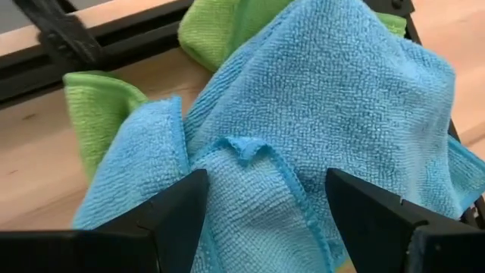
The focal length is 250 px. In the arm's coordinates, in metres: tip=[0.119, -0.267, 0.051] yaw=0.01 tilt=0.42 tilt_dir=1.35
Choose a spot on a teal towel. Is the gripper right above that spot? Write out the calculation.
Teal towel: at (327, 97)
Going straight down, the gripper lands at: (270, 177)
Offset right in the picture ≈ 0.025 m
Offset up in the picture ≈ 0.036 m
Picture right, in the arm's axes = (cos(yaw), sin(yaw)) = (cos(0.01), sin(0.01)) = (1.000, 0.010)
Picture up, in the arm's axes = (-sin(yaw), cos(yaw)) = (-0.010, 1.000)
Move = offset right × picture right + offset up × picture up = 0.025 × (1.000, 0.010) + 0.036 × (-0.010, 1.000) = (0.025, 0.036) m
Goal = tip + move = (0.119, -0.267) + (0.025, 0.036) = (0.144, -0.231) m
Distance to move = √(0.025² + 0.036²) = 0.044 m
Lined up (within 0.02 m)? 0.044 ≥ 0.02, so no
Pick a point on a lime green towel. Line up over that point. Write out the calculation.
Lime green towel: at (103, 98)
Going straight down, the gripper lands at: (270, 177)
Offset right in the picture ≈ -0.079 m
Offset up in the picture ≈ 0.036 m
Picture right, in the arm's axes = (cos(yaw), sin(yaw)) = (cos(0.01), sin(0.01)) = (1.000, 0.010)
Picture up, in the arm's axes = (-sin(yaw), cos(yaw)) = (-0.010, 1.000)
Move = offset right × picture right + offset up × picture up = -0.079 × (1.000, 0.010) + 0.036 × (-0.010, 1.000) = (-0.079, 0.035) m
Goal = tip + move = (0.119, -0.267) + (-0.079, 0.035) = (0.040, -0.232) m
Distance to move = √((-0.079)² + 0.035²) = 0.086 m
Lined up before moving (within 0.02 m)? 0.086 ≥ 0.02, so no
